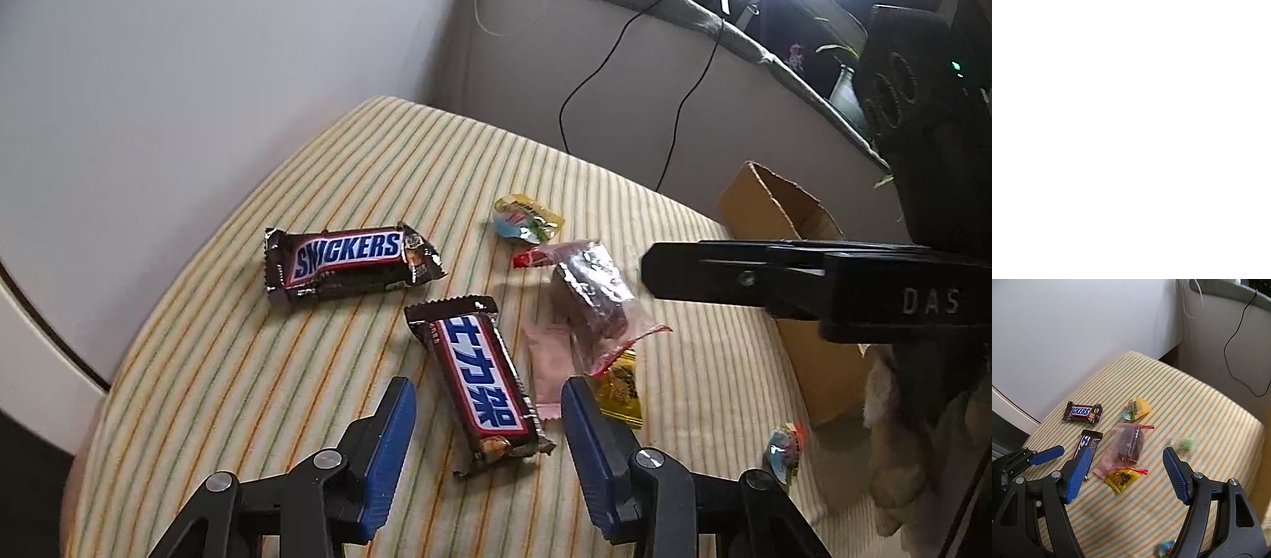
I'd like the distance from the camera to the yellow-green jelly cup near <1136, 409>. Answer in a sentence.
It's about 0.200m away.

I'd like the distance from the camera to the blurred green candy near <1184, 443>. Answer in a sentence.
It's about 0.163m away.

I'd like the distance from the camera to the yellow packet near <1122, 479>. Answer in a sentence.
It's about 0.163m away.

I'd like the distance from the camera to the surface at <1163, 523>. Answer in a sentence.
It's about 0.128m away.

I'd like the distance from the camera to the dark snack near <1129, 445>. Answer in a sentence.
It's about 0.160m away.

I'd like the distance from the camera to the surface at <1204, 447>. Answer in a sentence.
It's about 0.163m away.

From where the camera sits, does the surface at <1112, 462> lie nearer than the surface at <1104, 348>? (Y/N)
Y

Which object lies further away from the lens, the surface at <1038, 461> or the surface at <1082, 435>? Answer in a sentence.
The surface at <1082, 435> is farther.

